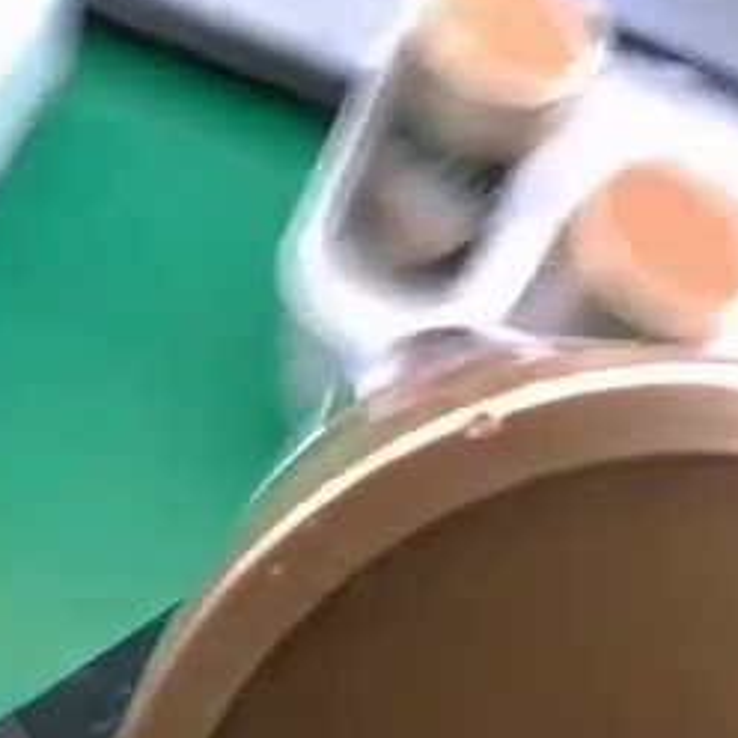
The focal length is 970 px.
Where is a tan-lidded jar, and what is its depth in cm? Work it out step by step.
Location: (510, 37)
Edges: (413, 19), (576, 100)
Size in the image = √((576 − 413)² + (100 − 19)²) = 182 px
True size ≈ 5.5 cm
Depth = focal length × true size / size in the image = 970 × 5.5 / 182 = 29.3 cm
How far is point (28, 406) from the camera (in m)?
0.338
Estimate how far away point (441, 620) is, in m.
0.062
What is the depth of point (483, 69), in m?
0.290
